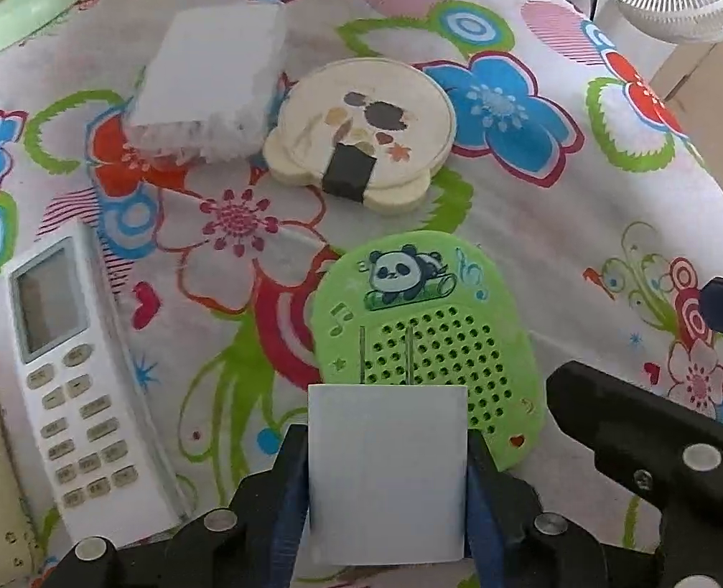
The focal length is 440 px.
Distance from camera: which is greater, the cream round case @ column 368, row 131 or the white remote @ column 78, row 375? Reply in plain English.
That's the cream round case.
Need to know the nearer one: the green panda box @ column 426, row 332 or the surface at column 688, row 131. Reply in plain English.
I'd say the green panda box @ column 426, row 332.
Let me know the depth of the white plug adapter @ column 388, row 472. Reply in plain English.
It's roughly 10 centimetres from the lens.
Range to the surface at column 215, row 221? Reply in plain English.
The depth is 17 centimetres.
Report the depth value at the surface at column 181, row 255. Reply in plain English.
16 centimetres, roughly.
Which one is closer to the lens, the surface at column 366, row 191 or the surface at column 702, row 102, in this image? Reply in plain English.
The surface at column 366, row 191, by the look of it.
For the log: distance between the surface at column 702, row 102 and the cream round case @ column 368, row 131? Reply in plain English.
Straight line: 120 centimetres.
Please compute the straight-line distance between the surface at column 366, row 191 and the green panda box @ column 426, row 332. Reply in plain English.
Straight line: 6 centimetres.
